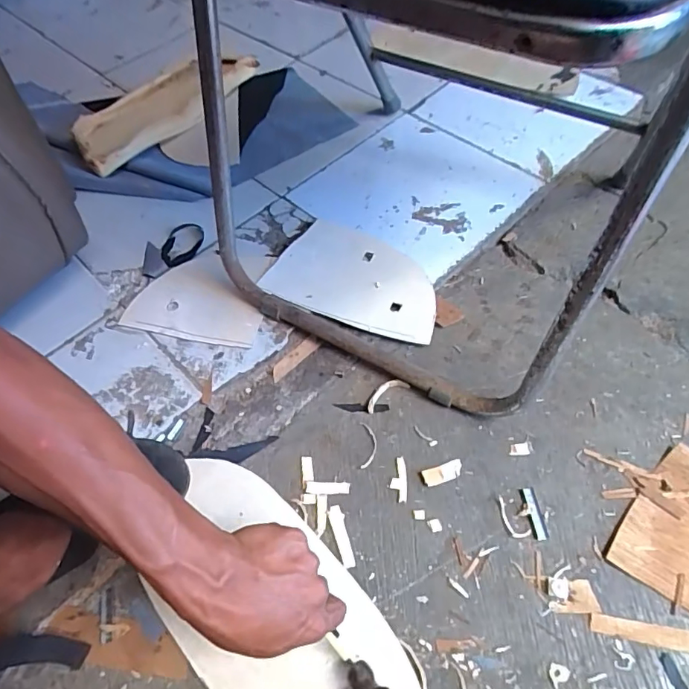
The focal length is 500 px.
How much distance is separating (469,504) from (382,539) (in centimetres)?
9.9

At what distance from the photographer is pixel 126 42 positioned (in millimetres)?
1065

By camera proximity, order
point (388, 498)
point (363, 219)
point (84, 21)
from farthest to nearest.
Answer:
point (84, 21) > point (363, 219) > point (388, 498)

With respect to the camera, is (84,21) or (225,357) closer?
(225,357)

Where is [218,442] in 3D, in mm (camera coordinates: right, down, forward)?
(-148, 114, 588)

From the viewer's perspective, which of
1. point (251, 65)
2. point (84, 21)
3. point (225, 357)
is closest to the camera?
point (225, 357)

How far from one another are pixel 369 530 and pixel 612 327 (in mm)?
397

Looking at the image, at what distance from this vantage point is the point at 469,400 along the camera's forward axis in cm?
57.1

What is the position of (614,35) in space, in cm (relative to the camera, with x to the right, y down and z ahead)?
(14.7, -16.8, 27.0)

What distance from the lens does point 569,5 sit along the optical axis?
0.862 ft

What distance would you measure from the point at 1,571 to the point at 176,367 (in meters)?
0.273

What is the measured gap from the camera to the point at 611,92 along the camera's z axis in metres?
0.891

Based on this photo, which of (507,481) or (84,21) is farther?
(84,21)

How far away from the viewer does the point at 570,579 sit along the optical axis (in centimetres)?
48.5

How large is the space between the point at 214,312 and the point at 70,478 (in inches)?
14.76

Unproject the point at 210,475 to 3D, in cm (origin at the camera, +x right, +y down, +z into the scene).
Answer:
(-14.9, 14.5, 55.9)

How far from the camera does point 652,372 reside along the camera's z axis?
1.961 ft

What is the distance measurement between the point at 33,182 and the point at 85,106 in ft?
1.665

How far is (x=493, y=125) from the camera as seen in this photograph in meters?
0.868

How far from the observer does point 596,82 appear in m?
0.909

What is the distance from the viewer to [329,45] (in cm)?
103.4

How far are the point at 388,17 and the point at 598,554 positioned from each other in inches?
19.66

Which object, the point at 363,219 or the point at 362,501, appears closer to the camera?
the point at 362,501
